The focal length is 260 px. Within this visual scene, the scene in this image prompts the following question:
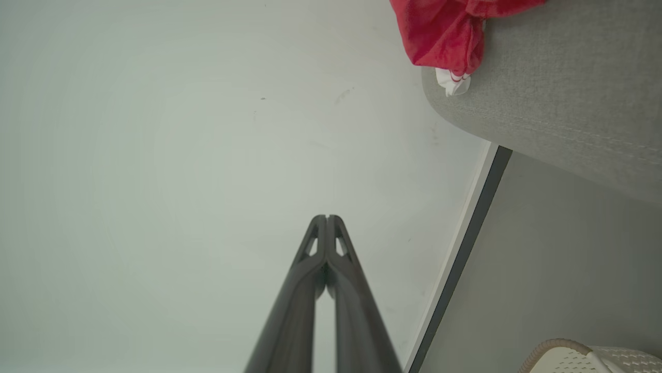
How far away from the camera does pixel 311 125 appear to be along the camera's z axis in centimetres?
55.3

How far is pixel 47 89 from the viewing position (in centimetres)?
48.8

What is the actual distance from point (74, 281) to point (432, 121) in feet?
3.494

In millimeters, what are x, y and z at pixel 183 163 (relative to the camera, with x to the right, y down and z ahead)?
(-330, -98, 577)

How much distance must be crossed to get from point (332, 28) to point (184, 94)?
12.81 inches

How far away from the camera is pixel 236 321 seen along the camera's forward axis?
0.812 metres

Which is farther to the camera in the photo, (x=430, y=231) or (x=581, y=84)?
(x=430, y=231)

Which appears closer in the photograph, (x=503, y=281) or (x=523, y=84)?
(x=523, y=84)

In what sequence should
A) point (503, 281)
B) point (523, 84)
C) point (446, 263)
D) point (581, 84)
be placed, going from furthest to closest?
1. point (446, 263)
2. point (503, 281)
3. point (523, 84)
4. point (581, 84)

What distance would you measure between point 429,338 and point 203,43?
42.19 inches

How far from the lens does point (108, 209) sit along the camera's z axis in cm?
61.4

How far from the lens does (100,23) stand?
0.449 metres

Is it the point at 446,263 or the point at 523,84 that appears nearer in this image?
the point at 523,84

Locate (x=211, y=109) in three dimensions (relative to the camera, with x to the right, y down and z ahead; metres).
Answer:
(-0.246, -0.204, 0.529)

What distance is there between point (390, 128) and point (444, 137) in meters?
0.132

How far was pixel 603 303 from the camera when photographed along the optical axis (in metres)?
0.391

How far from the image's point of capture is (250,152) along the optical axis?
0.573m

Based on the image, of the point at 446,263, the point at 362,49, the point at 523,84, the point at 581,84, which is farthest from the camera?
the point at 446,263

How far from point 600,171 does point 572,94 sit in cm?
6.0

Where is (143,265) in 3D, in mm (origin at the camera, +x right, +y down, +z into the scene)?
(-515, 166, 696)

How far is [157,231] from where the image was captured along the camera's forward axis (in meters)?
0.651

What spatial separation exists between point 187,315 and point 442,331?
0.842 meters

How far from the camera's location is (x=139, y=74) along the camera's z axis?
1.616 feet
